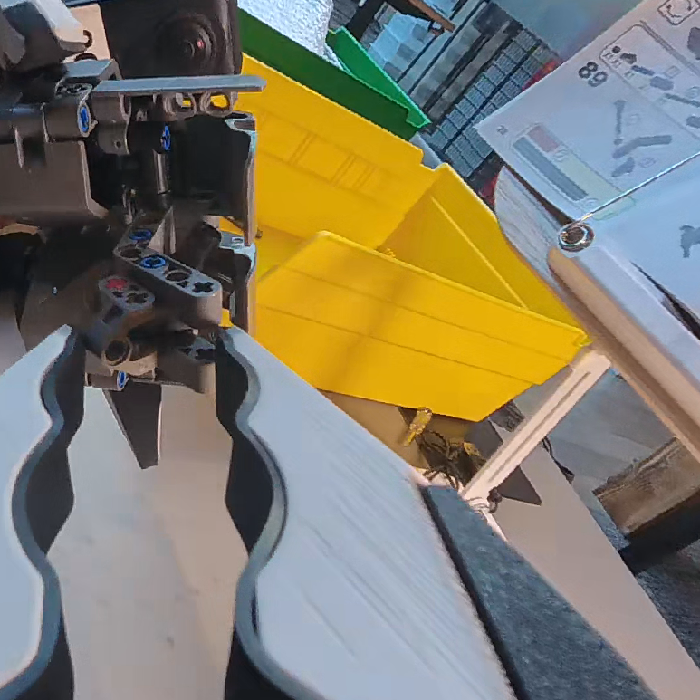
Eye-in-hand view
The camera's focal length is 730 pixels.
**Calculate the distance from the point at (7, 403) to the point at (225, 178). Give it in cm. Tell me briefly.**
roughly 8.1 cm

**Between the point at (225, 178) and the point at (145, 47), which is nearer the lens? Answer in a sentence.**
The point at (225, 178) is closer.

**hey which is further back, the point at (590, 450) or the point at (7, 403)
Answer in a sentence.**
The point at (590, 450) is more distant.

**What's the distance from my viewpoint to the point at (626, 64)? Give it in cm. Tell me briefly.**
Roughly 36.6 cm.

